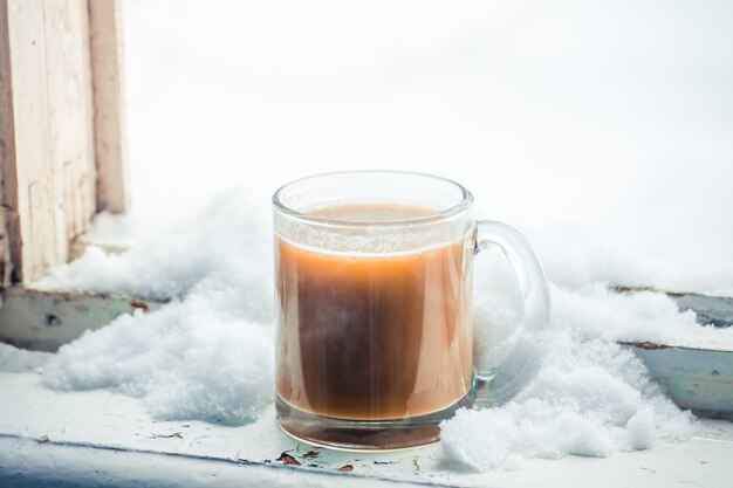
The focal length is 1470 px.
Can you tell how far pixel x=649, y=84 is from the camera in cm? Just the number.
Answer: 73.9
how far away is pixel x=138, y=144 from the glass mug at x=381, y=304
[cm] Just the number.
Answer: 27.9
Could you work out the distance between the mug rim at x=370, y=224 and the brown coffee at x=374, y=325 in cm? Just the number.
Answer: 4.0
